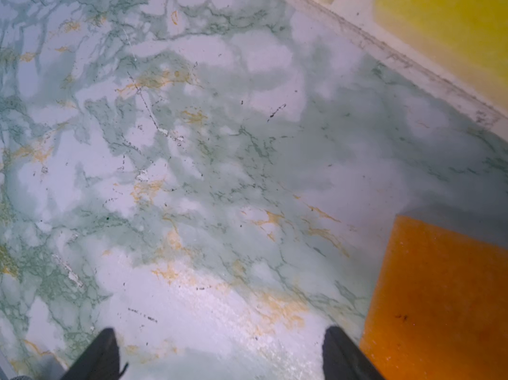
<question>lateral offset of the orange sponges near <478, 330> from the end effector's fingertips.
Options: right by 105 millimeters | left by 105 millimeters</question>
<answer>right by 105 millimeters</answer>
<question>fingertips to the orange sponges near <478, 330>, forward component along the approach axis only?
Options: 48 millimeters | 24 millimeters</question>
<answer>24 millimeters</answer>
